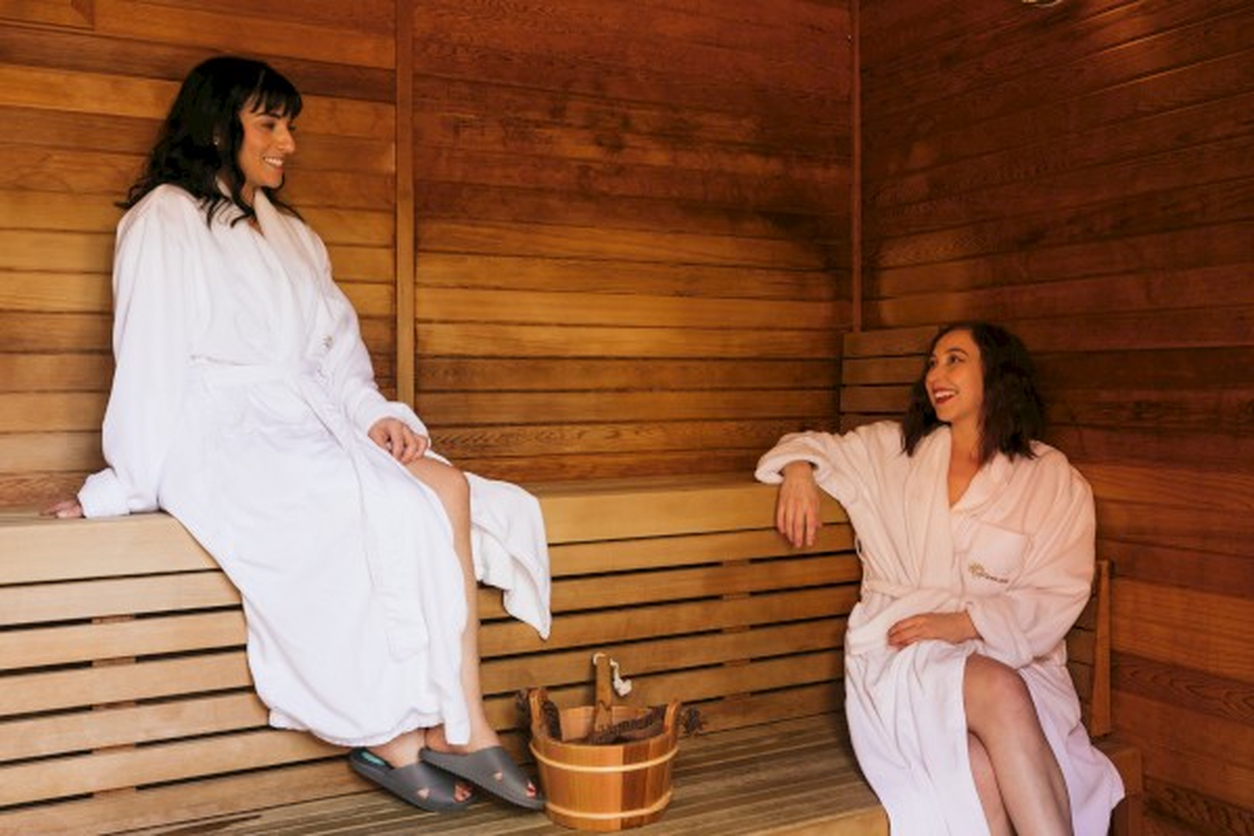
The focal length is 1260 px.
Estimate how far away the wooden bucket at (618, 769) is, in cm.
228.1
